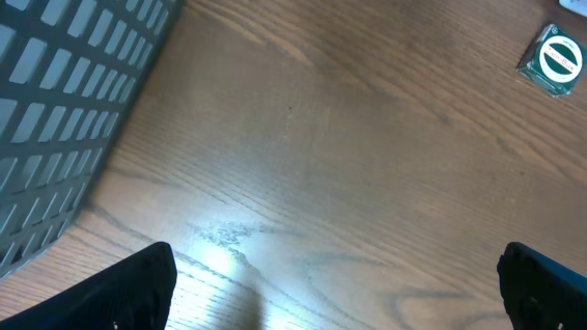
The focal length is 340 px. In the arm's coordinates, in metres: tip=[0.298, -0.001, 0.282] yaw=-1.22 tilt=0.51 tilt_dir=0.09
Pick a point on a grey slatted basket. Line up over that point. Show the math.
Grey slatted basket: pixel (73, 81)
Going straight down, the gripper lands at: (295, 182)
Gap right in the image ≈ -0.159 m
Gap up in the image ≈ 0.080 m
Image right, in the arm's axes = (cos(yaw), sin(yaw)) = (cos(-1.22), sin(-1.22)) = (0.344, -0.939)
Image up, in the arm's axes = (-sin(yaw), cos(yaw)) = (0.939, 0.344)
Move = gap right × image right + gap up × image up = -0.159 × (0.344, -0.939) + 0.080 × (0.939, 0.344) = (0.020, 0.177) m
New position = tip + move = (0.298, -0.001) + (0.020, 0.177) = (0.318, 0.176) m
Distance to move = √(0.020² + 0.177²) = 0.178 m
Lined up to begin with (within 0.02 m)? 0.178 ≥ 0.02, so no
